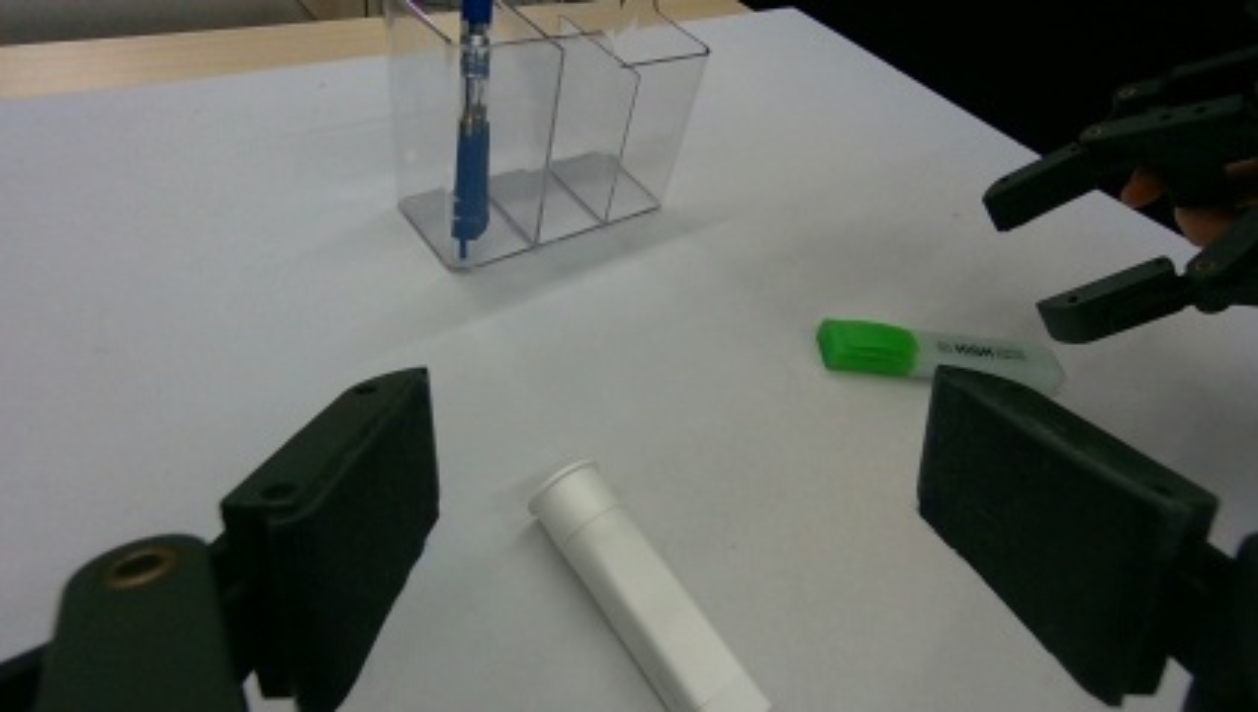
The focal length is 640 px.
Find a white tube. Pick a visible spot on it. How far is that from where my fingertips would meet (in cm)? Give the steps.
Where the fingertips would meet: at (687, 393), depth: about 11.2 cm
White tube: at (639, 591), depth: about 18.2 cm
Ahead = object depth - fingertip depth = 18.2 - 11.2 = 7.0 cm
Right of the fingertips: about -0.7 cm
Down from the fingertips: about 6.0 cm
Straight-line distance = sqrt(ahead^2 + right^2 + down^2) = sqrt(7.0^2 + (-0.7)^2 + 6.0^2) = 9.2 cm
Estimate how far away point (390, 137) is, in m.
0.339
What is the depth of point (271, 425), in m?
0.215
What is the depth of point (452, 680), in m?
0.176
